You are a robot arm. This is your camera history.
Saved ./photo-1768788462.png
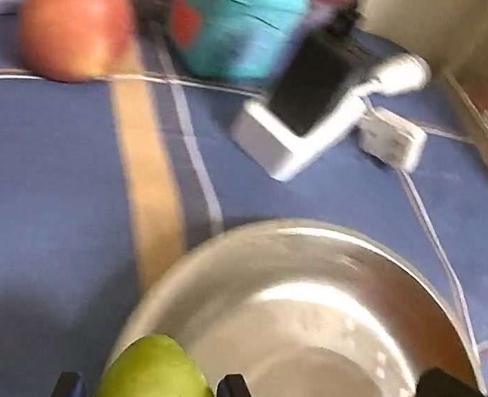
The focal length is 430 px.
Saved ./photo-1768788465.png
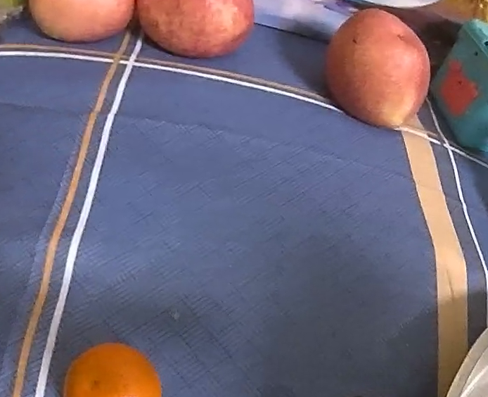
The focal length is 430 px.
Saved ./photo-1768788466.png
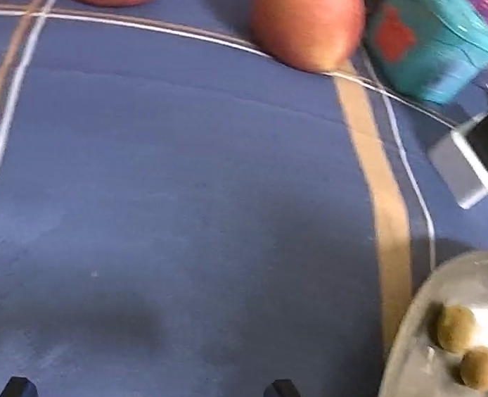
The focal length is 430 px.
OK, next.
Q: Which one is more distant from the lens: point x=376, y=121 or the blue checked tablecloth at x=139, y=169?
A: point x=376, y=121
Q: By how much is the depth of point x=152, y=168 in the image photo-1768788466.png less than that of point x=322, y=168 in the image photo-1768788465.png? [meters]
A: 0.056 m
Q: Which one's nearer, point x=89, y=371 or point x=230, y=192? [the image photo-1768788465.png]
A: point x=89, y=371
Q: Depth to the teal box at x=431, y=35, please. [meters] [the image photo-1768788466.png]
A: about 0.278 m
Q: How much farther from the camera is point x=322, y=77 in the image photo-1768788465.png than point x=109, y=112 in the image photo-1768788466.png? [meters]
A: 0.106 m
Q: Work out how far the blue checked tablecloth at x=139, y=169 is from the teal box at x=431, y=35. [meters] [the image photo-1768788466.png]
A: about 0.231 m
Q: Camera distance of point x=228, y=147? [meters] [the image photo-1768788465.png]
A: about 0.241 m
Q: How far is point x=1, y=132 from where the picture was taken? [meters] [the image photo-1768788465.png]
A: about 0.210 m
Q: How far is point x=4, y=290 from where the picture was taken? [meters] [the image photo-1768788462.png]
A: about 0.170 m
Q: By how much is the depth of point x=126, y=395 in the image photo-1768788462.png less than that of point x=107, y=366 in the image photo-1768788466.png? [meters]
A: 0.055 m
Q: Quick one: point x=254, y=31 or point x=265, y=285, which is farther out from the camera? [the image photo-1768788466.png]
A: point x=254, y=31
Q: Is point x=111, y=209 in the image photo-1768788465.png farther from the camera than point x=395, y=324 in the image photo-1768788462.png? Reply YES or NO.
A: NO
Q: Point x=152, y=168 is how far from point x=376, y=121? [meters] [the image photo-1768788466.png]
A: about 0.165 m
